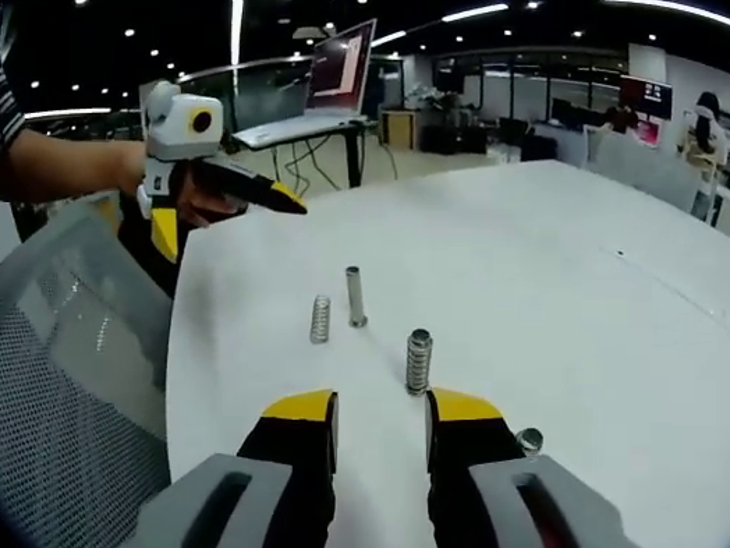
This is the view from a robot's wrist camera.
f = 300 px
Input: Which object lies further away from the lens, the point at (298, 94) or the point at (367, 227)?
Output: the point at (298, 94)
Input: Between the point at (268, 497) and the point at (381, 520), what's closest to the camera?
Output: the point at (268, 497)
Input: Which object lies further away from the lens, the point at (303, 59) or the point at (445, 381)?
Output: the point at (303, 59)
